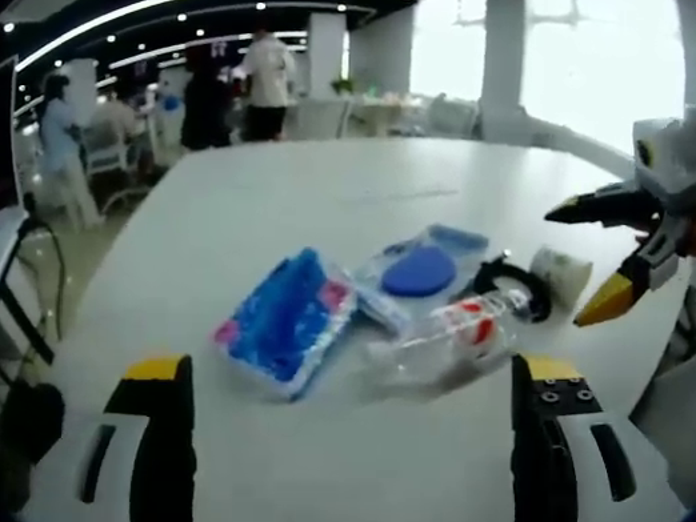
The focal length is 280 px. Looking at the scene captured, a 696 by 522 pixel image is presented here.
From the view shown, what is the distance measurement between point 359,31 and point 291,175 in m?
6.150

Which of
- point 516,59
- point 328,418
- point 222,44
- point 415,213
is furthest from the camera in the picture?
point 222,44

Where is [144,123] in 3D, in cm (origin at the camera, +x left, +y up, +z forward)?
(241.5, 156.5, 238.6)

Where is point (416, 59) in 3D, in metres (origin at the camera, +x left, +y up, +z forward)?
(-1.075, 3.104, 3.465)

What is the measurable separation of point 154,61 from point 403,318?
360.5cm

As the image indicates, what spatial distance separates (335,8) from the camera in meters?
3.766

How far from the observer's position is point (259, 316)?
0.238 m

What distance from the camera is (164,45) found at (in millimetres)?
3478

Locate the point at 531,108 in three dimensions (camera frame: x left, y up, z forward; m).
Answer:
(-1.810, 1.454, 2.033)

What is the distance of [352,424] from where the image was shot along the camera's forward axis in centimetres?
20.1

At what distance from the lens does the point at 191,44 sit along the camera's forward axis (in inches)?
76.40

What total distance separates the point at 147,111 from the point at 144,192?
1.015 m

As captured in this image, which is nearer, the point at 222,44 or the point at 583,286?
the point at 583,286

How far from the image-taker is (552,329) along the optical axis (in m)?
0.273

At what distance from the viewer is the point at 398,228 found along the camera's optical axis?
466 millimetres

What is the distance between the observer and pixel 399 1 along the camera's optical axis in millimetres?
3244

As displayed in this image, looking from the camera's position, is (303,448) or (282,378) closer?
(303,448)

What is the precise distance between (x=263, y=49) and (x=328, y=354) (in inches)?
103.38

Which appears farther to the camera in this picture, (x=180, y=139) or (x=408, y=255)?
(x=180, y=139)

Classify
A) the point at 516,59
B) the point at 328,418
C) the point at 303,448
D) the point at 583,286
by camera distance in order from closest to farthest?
the point at 303,448
the point at 328,418
the point at 583,286
the point at 516,59

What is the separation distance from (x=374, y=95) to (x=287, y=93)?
136.6cm

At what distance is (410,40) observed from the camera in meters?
3.440

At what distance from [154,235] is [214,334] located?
0.291 m
